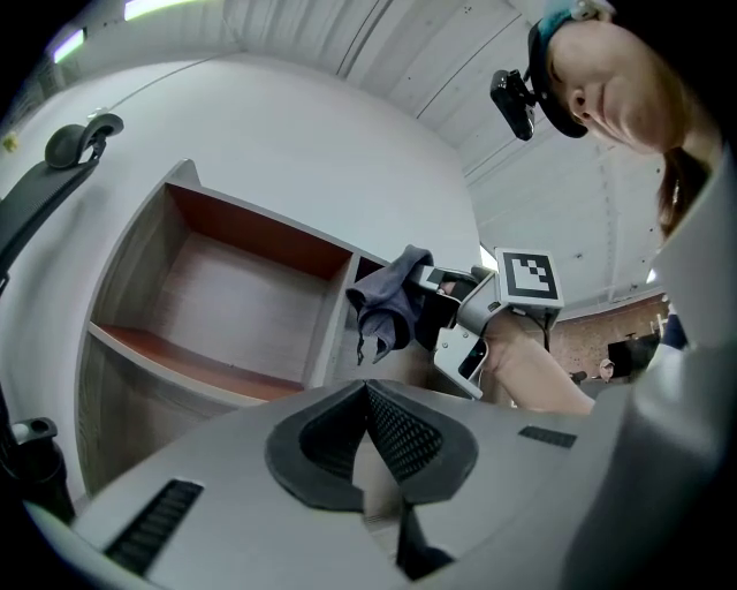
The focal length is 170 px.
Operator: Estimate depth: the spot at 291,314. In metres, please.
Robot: 0.309 metres
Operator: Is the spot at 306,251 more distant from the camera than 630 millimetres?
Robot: no
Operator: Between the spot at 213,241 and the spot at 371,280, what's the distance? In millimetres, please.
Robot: 308 millimetres
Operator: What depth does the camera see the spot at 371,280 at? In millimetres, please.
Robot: 218 millimetres
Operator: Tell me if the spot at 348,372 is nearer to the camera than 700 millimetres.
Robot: yes
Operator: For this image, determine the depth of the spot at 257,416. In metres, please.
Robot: 0.058 metres
